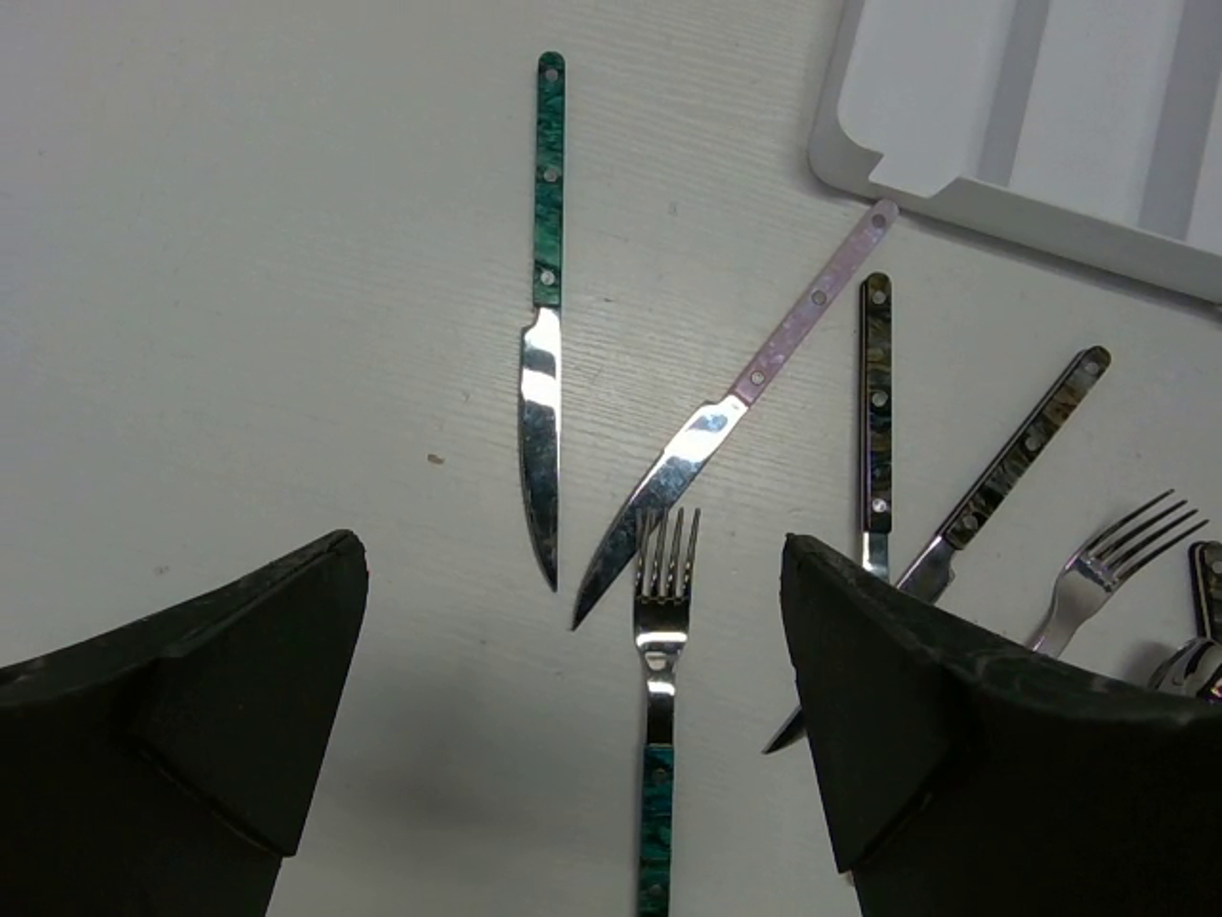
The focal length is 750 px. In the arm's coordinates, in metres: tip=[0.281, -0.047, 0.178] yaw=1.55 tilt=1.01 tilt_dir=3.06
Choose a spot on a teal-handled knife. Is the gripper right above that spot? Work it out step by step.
Teal-handled knife: at (541, 335)
Spot straight below the gripper: (544, 554)
Offset right in the picture: about -0.003 m
Offset up in the picture: about 0.093 m
Picture right, in the arm's axes = (cos(yaw), sin(yaw)) = (cos(1.55), sin(1.55)) = (0.021, 1.000)
Picture up, in the arm's axes = (-sin(yaw), cos(yaw)) = (-1.000, 0.021)
Move = offset right * picture right + offset up * picture up = -0.003 * (0.021, 1.000) + 0.093 * (-1.000, 0.021) = (-0.093, -0.001) m
Goal = tip + move = (0.281, -0.047) + (-0.093, -0.001) = (0.188, -0.048) m
Distance to move = sqrt((-0.093)^2 + (-0.001)^2) = 0.093 m
Lined up (within 0.02 m)? 0.093 >= 0.02, so no
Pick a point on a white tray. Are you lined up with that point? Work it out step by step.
White tray: at (1054, 125)
Spot straight below the gripper: (544, 554)
Offset right in the picture: about 0.234 m
Offset up in the picture: about 0.200 m
Picture right, in the arm's axes = (cos(yaw), sin(yaw)) = (cos(1.55), sin(1.55)) = (0.021, 1.000)
Picture up, in the arm's axes = (-sin(yaw), cos(yaw)) = (-1.000, 0.021)
Move = offset right * picture right + offset up * picture up = 0.234 * (0.021, 1.000) + 0.200 * (-1.000, 0.021) = (-0.195, 0.238) m
Goal = tip + move = (0.281, -0.047) + (-0.195, 0.238) = (0.086, 0.191) m
Distance to move = sqrt((-0.195)^2 + 0.238^2) = 0.308 m
Lined up (within 0.02 m)? 0.308 >= 0.02, so no
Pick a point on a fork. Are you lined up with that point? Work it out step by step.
Fork: at (1104, 562)
Spot straight below the gripper: (544, 554)
Offset right in the picture: about 0.250 m
Offset up in the picture: about -0.003 m
Picture right, in the arm's axes = (cos(yaw), sin(yaw)) = (cos(1.55), sin(1.55)) = (0.021, 1.000)
Picture up, in the arm's axes = (-sin(yaw), cos(yaw)) = (-1.000, 0.021)
Move = offset right * picture right + offset up * picture up = 0.250 * (0.021, 1.000) + (-0.003) * (-1.000, 0.021) = (0.008, 0.250) m
Goal = tip + move = (0.281, -0.047) + (0.008, 0.250) = (0.289, 0.203) m
Distance to move = sqrt(0.008^2 + 0.250^2) = 0.250 m
Lined up (within 0.02 m)? 0.250 >= 0.02, so no
